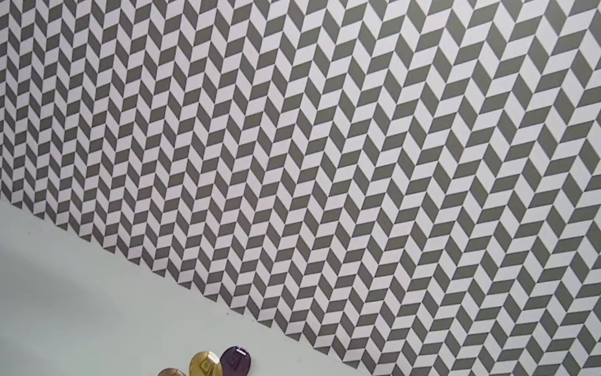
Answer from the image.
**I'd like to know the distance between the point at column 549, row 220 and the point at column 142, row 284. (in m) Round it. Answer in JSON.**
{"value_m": 0.58}

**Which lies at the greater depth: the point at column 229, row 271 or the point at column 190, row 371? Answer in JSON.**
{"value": "point at column 229, row 271"}

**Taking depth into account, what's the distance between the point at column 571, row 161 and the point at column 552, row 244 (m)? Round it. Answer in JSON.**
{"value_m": 0.10}

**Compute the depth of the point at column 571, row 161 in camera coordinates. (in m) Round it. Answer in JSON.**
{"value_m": 0.54}

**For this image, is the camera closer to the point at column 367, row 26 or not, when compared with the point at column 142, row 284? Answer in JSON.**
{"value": true}

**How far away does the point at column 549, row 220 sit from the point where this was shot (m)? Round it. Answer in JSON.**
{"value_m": 0.56}

